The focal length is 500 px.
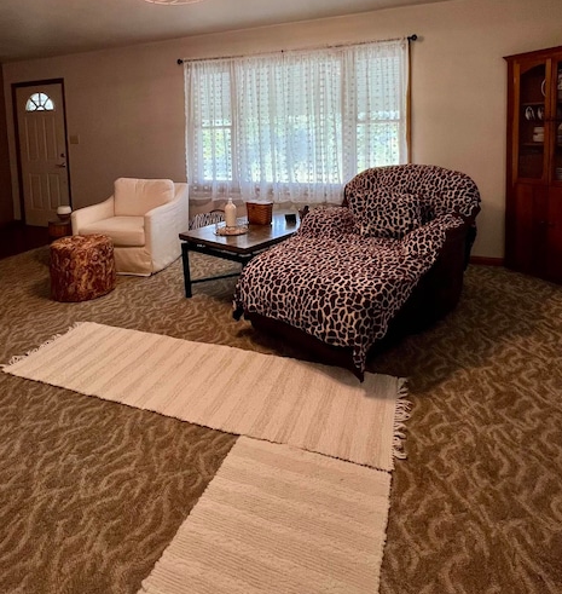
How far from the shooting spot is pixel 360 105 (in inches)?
184

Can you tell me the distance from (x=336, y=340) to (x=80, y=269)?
218 centimetres

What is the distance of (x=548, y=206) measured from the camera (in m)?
3.95

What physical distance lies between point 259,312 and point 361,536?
1.48m

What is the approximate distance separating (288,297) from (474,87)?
9.64 feet

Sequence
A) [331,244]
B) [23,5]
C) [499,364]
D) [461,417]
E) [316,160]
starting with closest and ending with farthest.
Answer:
[461,417] < [499,364] < [331,244] < [23,5] < [316,160]

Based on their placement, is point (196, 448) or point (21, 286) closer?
point (196, 448)

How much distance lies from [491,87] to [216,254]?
2800mm

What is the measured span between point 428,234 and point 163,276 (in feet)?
7.76

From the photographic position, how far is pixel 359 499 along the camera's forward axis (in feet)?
5.73

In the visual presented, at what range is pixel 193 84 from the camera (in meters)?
5.31

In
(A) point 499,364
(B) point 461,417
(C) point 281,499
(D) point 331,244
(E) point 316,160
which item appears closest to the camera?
(C) point 281,499

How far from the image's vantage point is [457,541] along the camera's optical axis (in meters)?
1.57

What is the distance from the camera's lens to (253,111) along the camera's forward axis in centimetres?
510

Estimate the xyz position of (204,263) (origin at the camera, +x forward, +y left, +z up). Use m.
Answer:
(4.89, 0.75, 0.33)

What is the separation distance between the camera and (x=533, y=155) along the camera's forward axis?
4100mm

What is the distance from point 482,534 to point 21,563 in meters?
1.38

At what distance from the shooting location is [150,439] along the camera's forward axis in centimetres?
208

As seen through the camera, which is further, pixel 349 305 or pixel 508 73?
pixel 508 73

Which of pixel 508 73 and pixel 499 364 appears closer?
pixel 499 364

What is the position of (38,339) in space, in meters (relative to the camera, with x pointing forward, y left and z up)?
(3.07, 1.50, -0.26)

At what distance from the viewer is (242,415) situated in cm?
224

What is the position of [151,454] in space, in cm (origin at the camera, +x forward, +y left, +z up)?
(199, 51, -61)
